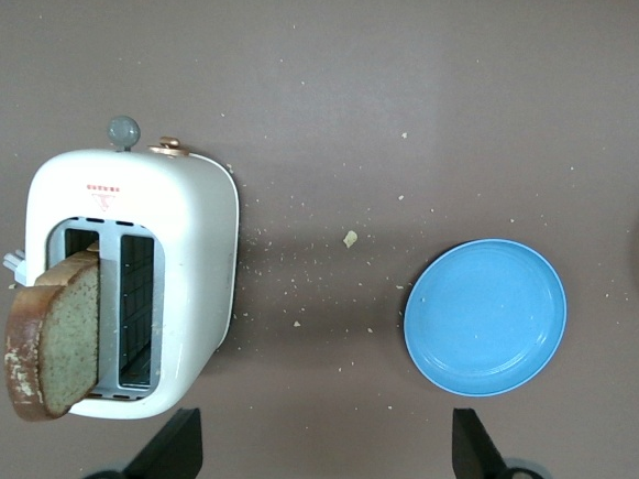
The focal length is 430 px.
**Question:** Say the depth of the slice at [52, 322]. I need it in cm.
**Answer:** 27.6 cm

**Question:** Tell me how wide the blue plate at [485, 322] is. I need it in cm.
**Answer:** 20.0 cm

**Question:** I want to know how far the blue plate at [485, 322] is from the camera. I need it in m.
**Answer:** 0.532 m

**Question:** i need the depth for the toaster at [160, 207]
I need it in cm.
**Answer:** 32.1 cm

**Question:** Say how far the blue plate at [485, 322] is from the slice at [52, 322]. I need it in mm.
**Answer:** 444 mm

